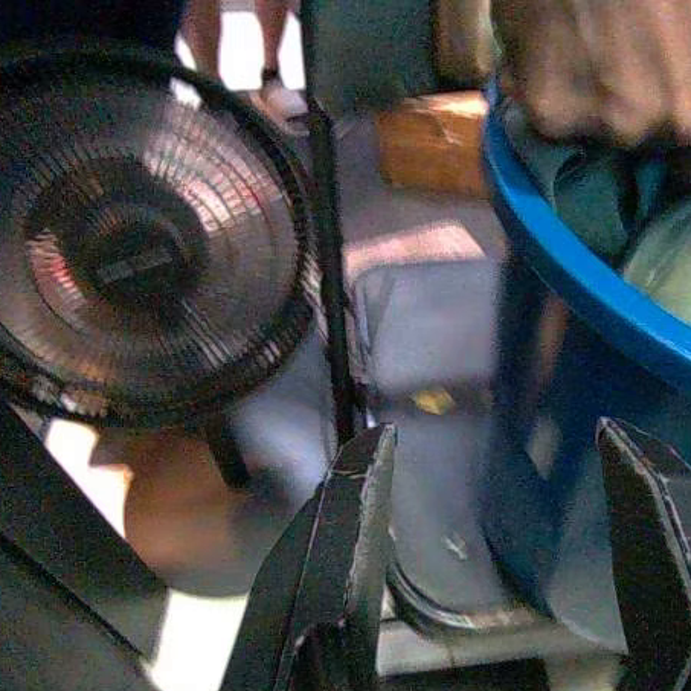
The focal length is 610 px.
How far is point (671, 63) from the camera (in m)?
0.19
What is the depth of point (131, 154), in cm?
52.0
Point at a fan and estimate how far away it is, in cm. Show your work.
Position in the image: (122, 267)
Edge pixels: (123, 46), (123, 424)
Span in pixels = 424 − 46 = 378 px
True span ≈ 33.6 cm
Distance from the camera = focal length × true span / span in pixels = 610 × 33.6 / 378 = 54.2 cm
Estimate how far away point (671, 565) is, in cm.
7.5
